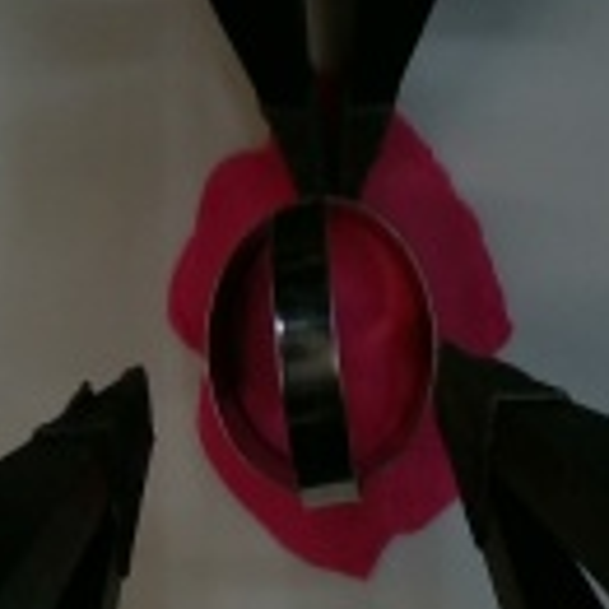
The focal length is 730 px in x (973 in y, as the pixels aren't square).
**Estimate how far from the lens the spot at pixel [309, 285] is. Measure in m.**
Around 0.148 metres.

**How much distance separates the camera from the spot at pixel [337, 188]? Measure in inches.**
Depth: 7.5 inches.

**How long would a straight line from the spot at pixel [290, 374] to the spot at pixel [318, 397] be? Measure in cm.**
About 0.7 centimetres.

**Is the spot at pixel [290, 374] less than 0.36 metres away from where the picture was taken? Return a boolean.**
True

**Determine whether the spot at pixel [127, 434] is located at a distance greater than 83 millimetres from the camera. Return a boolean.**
True

